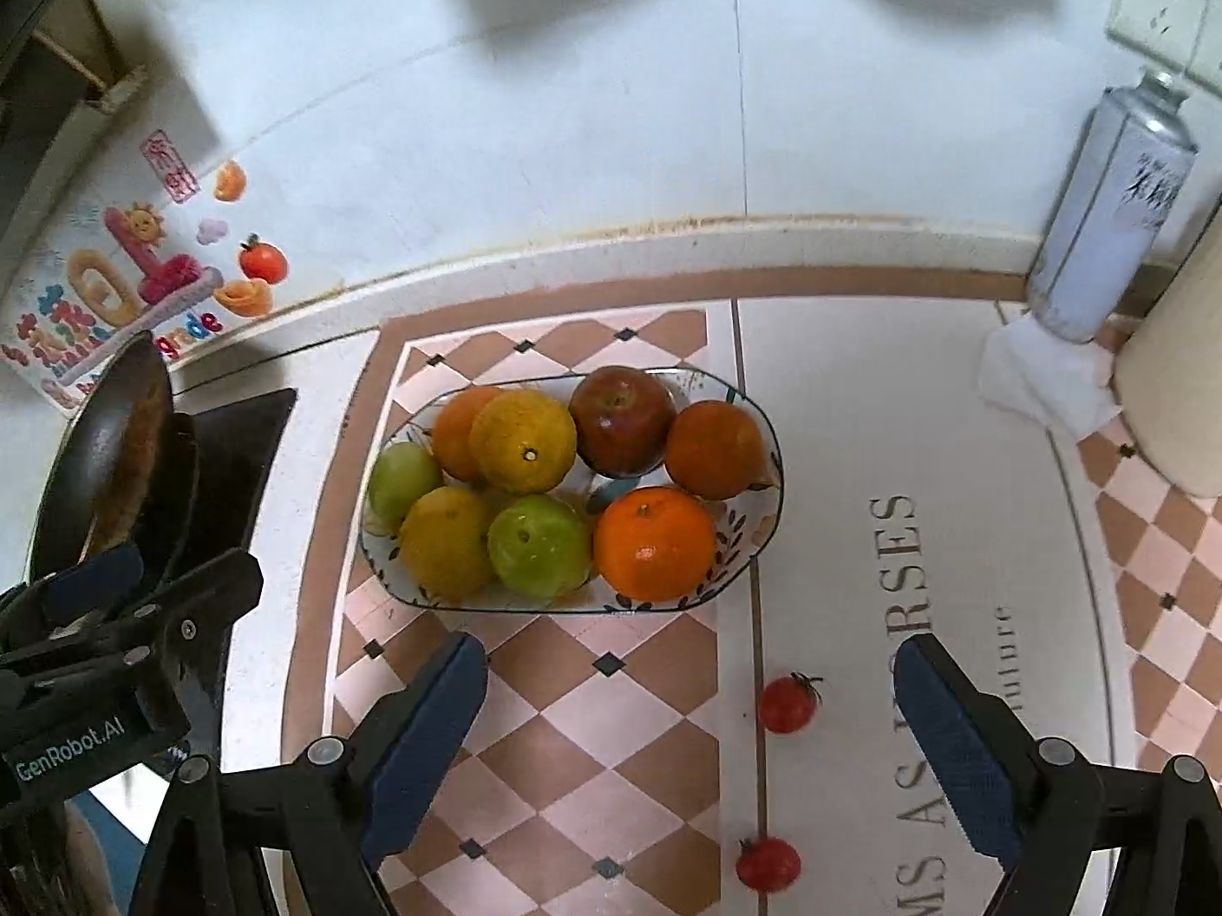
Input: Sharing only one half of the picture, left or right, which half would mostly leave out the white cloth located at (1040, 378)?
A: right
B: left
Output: B: left
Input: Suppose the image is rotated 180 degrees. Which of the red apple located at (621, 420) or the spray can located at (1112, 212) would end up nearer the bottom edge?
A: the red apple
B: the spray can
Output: B: the spray can
